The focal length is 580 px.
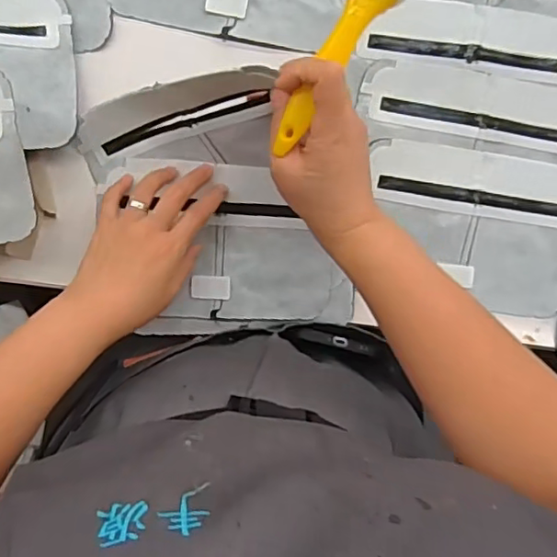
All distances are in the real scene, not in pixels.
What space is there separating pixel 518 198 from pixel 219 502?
38.8cm

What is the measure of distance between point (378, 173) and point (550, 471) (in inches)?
9.97

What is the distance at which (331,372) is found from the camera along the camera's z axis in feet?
1.465

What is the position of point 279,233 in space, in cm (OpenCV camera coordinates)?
(0.0, -3.9, 48.7)

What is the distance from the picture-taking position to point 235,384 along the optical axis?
0.399 m

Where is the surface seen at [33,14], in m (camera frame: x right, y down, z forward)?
(-0.191, -0.206, 0.421)

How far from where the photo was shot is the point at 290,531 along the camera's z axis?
211mm

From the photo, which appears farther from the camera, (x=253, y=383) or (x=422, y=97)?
(x=422, y=97)

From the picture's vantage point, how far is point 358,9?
33.9cm

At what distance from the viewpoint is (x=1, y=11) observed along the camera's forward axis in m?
0.413

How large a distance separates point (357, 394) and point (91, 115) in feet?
0.951

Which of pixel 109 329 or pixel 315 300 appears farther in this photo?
pixel 315 300

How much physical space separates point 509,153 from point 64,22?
1.232ft

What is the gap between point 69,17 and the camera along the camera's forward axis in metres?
0.429

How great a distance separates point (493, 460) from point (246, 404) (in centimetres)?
14.2

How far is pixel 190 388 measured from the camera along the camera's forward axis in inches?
15.76

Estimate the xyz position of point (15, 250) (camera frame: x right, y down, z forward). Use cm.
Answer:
(-21.9, -2.3, 46.7)

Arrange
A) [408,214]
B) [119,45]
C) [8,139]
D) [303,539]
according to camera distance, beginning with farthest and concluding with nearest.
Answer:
[408,214] > [119,45] > [8,139] > [303,539]

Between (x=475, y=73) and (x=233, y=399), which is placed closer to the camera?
(x=233, y=399)

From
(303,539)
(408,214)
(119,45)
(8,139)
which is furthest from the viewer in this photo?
(408,214)

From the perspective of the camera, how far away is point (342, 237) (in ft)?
1.251

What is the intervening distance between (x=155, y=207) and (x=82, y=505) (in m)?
0.250

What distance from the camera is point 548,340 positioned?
1.739ft
